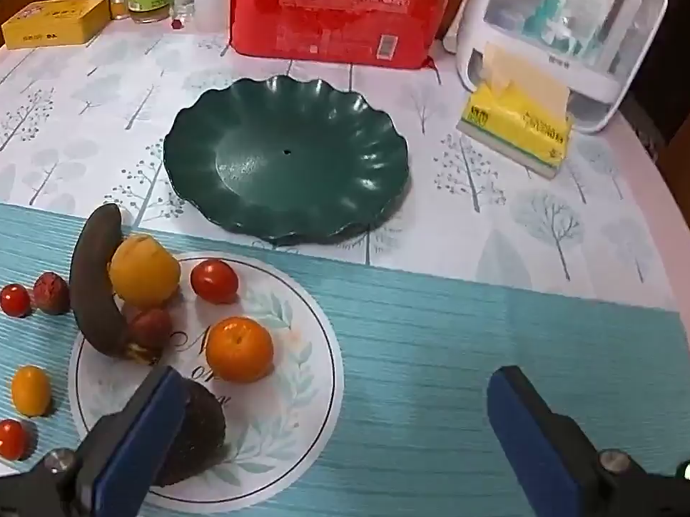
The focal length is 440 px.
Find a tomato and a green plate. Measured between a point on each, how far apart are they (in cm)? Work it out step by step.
Tomato: at (212, 279), depth ≈ 31.3 cm
Green plate: at (280, 160), depth ≈ 42.6 cm
Gap across the image ≈ 11.7 cm
Depth gap = 42.6 - 31.3 = 11.3 cm
Straight-line distance = √(gap across the image² + depth gap²) = √(11.7² + 11.3²) = 16.3 cm
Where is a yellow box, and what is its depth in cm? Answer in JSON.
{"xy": [62, 21], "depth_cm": 51.8}
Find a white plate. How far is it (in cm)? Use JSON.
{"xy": [280, 418], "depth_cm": 28.3}
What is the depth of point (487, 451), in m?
0.283
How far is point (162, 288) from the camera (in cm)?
29.3
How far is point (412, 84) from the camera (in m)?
0.573
